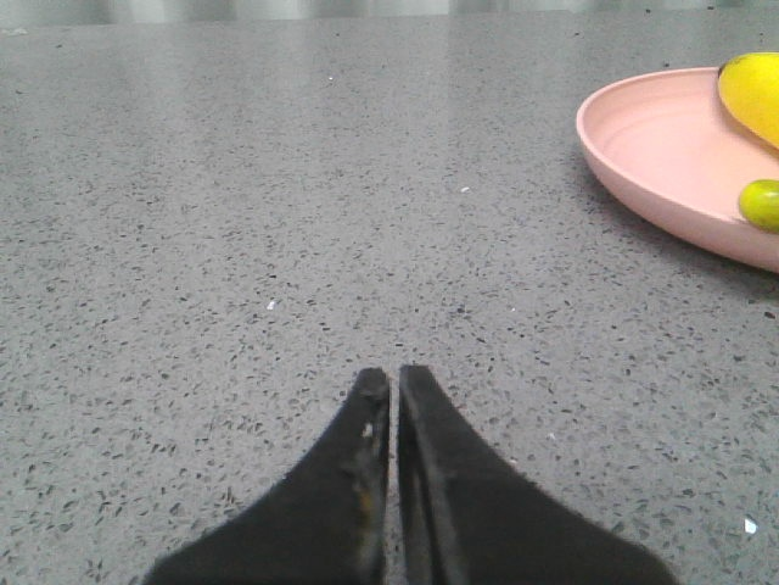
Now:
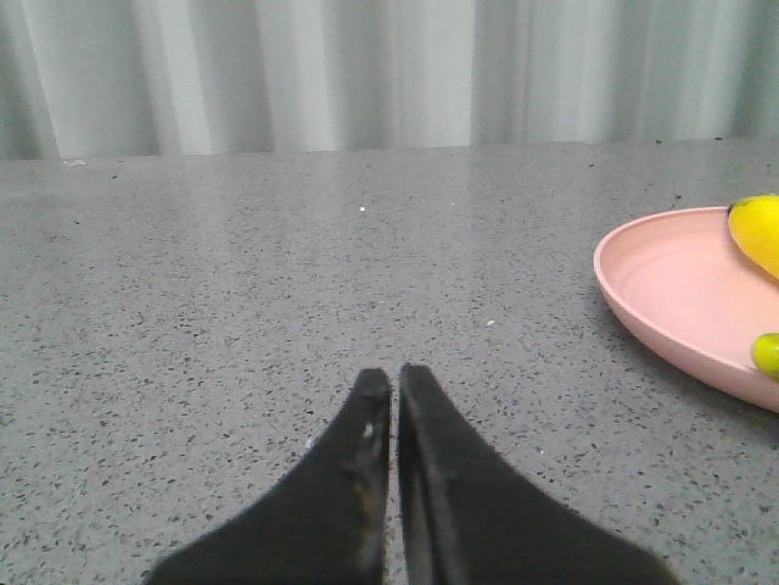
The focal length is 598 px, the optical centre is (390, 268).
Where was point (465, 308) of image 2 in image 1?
[439, 175]
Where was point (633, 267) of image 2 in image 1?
[616, 131]
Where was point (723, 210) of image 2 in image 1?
[713, 71]
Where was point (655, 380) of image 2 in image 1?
[633, 240]
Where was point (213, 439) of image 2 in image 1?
[170, 302]
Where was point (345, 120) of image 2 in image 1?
out of view
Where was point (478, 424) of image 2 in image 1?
[449, 285]
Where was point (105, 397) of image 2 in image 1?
[52, 264]
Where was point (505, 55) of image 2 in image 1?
out of view
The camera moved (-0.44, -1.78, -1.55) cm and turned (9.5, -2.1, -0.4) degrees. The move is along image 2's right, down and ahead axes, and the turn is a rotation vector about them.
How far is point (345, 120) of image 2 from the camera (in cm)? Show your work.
In image 1: out of view, so can't triangulate
Depth ≈ 68.9 cm
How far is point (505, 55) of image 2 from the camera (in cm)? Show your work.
In image 1: out of view, so can't triangulate
Depth ≈ 65.5 cm
